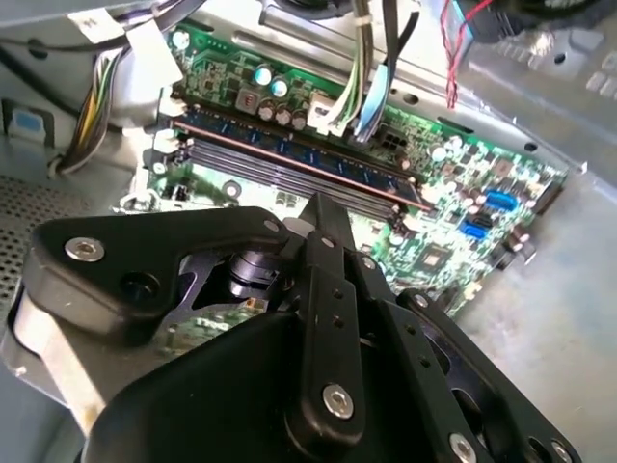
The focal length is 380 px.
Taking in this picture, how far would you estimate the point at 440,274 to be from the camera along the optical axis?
0.913 ft

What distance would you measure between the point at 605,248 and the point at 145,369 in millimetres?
237

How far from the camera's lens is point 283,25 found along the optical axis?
0.195 metres

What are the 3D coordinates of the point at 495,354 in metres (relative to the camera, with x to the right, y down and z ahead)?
(0.129, 0.085, 0.259)

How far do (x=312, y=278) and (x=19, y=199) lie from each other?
0.553ft

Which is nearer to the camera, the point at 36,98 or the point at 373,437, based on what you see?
the point at 373,437

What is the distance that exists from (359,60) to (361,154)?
0.080m

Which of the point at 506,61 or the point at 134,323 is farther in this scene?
the point at 506,61

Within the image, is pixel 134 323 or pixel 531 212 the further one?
pixel 531 212

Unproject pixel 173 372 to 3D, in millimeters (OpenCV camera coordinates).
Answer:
(-22, 23, 61)

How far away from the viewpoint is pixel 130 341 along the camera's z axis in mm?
67

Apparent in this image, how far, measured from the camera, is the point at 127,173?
23.0 cm

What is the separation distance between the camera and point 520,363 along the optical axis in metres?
0.238

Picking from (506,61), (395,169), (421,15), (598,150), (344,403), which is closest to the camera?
(344,403)

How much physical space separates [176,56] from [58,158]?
89 millimetres

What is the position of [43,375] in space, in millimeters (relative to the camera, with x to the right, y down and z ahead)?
(-50, 28, 72)

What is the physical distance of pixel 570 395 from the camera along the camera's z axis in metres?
0.203

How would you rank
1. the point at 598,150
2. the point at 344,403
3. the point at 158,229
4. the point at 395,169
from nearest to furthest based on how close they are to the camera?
the point at 344,403, the point at 158,229, the point at 598,150, the point at 395,169

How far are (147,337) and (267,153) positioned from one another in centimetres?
13.1

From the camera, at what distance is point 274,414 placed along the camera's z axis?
0.063 m

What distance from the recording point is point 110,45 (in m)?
0.158

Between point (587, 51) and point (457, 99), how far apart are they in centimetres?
9.5

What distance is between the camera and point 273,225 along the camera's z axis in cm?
11.9
